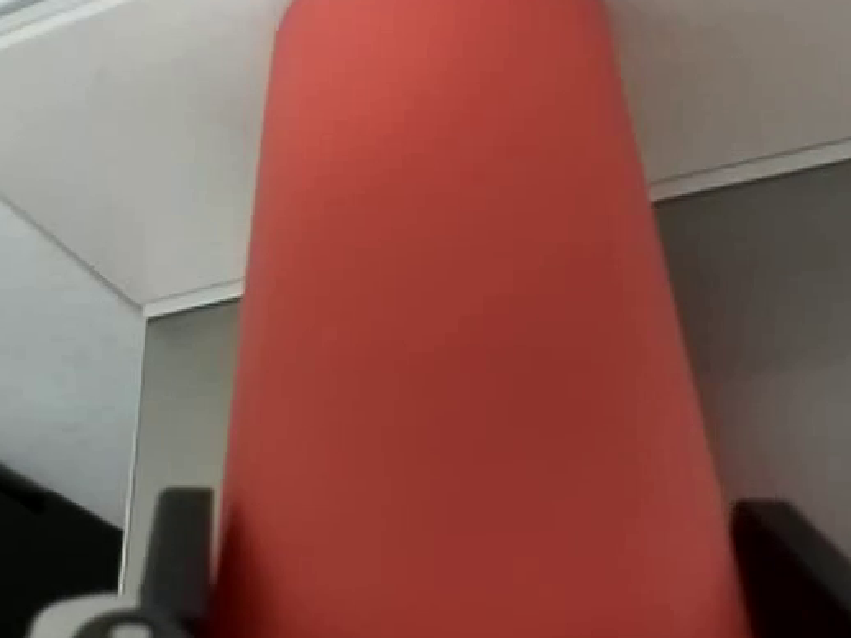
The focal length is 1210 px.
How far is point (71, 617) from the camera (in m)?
0.137
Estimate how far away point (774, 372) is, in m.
0.231
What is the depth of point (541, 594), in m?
0.137
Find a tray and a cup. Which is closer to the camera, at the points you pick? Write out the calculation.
Tray: at (759, 18), depth ≈ 20.7 cm
Cup: at (473, 316), depth ≈ 15.7 cm
Depths: 15.7 < 20.7
Closer to the camera: cup
